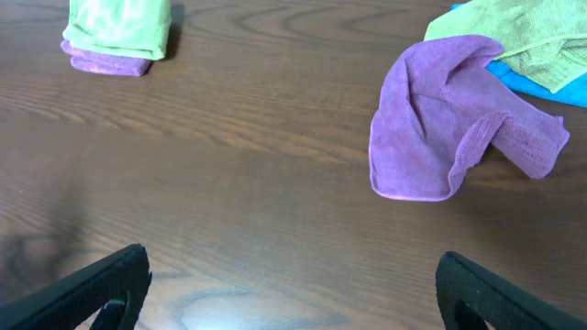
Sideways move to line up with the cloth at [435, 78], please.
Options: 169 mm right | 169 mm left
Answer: 169 mm right
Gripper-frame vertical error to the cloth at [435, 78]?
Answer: 18 mm up
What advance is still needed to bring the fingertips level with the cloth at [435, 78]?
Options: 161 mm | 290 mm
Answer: 290 mm
